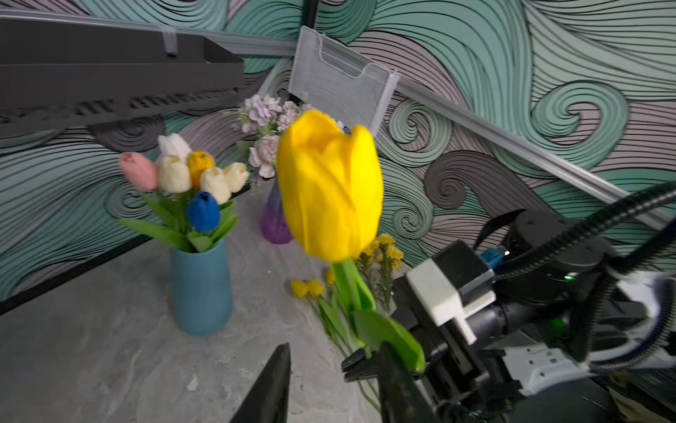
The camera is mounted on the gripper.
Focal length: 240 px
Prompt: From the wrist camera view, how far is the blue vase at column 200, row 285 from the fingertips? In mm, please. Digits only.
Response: 328

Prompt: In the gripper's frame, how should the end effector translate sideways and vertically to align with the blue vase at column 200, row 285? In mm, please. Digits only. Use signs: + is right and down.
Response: (-198, 158)

